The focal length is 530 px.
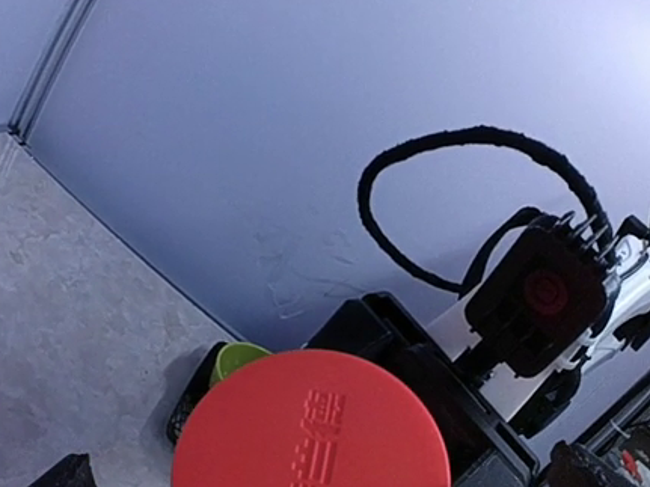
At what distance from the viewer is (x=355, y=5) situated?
64.1cm

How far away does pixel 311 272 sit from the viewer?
2.426 ft

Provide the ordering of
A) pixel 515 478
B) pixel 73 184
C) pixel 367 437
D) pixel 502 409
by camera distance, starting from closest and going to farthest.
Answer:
pixel 367 437, pixel 515 478, pixel 502 409, pixel 73 184

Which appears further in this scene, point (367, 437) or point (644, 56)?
point (644, 56)

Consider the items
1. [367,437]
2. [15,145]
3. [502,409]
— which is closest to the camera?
[367,437]

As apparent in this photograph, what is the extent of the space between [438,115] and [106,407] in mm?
511

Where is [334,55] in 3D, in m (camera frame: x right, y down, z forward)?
(0.012, -0.244, 0.662)

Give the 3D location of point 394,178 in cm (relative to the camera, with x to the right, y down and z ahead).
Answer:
(9.0, -8.4, 68.3)

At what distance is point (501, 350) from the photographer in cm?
16.8

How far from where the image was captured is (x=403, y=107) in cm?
66.0

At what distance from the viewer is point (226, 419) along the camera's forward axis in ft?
0.31

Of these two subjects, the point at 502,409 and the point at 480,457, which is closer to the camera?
the point at 480,457

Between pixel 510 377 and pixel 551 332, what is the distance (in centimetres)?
4.7

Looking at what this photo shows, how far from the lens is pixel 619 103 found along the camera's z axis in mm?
594

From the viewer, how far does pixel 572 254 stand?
0.470 ft

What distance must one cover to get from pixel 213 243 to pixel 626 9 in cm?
65.6

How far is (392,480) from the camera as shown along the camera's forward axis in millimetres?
88

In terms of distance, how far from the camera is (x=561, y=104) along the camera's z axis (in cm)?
61.3

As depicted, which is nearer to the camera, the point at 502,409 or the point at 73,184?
the point at 502,409

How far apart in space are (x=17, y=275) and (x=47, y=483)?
521mm

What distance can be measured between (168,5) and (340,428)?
2.445ft

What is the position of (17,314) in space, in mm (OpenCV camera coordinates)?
(-311, 74, 475)

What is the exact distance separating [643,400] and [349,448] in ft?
2.43
